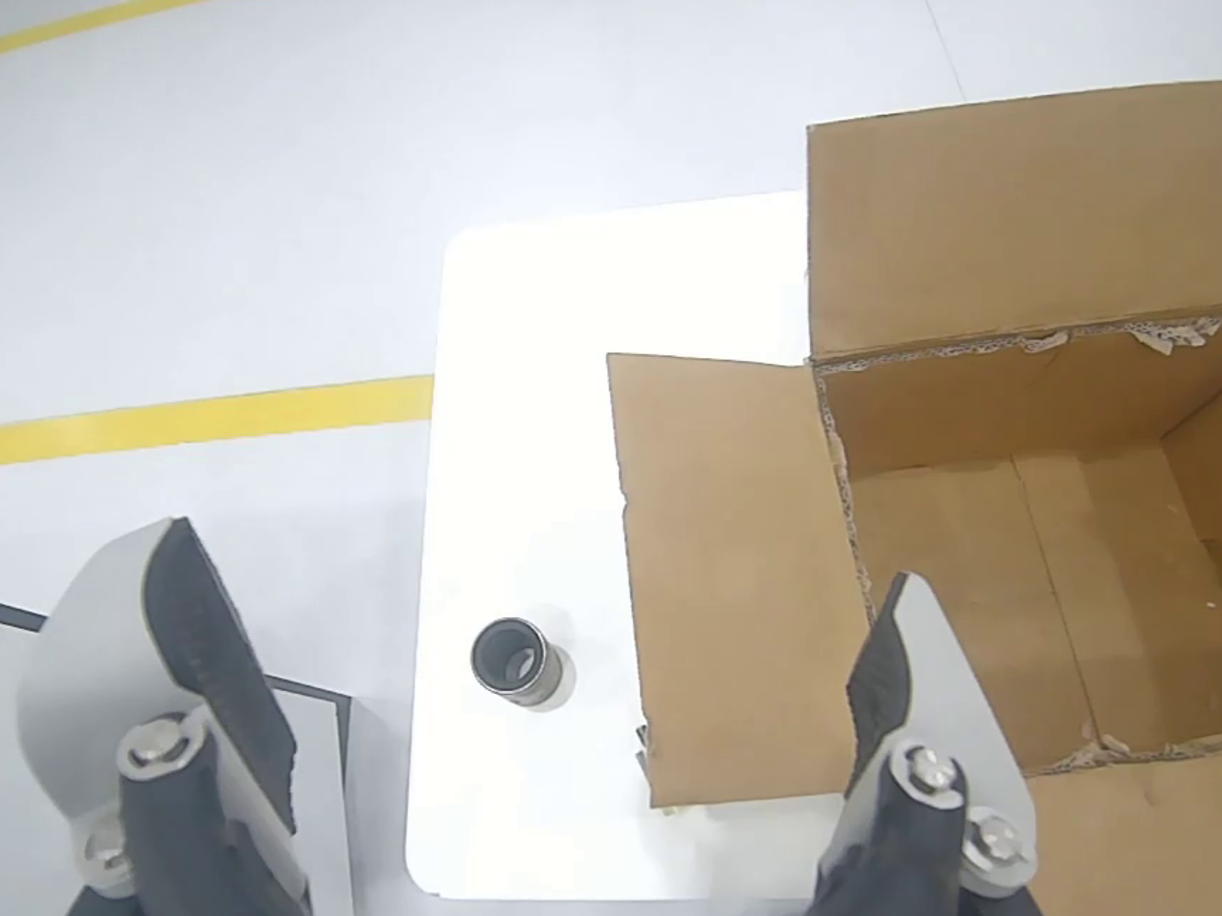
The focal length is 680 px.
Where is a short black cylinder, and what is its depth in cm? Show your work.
Location: (521, 661)
Opposite edges: (489, 690), (543, 636)
Apparent size = sqrt((543 - 489)**2 + (690 - 636)**2) = 76 px
Actual size ~ 4.9 cm
Depth = focal length * actual size / apparent size = 680 * 4.9 / 76 = 43.8 cm
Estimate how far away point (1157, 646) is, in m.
0.455
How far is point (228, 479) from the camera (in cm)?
130.4
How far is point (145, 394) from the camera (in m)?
1.401
